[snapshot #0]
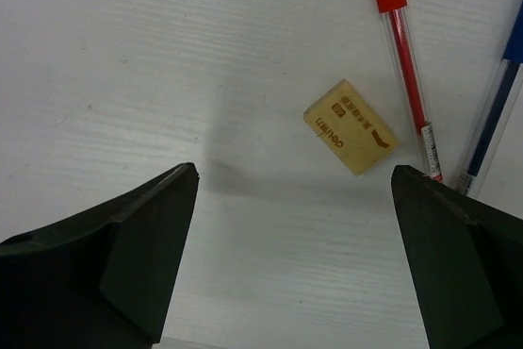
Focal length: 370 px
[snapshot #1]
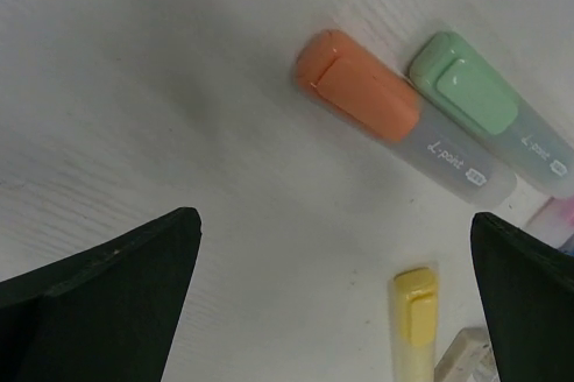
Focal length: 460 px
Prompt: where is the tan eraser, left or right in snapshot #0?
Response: right

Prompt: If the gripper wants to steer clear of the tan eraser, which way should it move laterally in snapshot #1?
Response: left

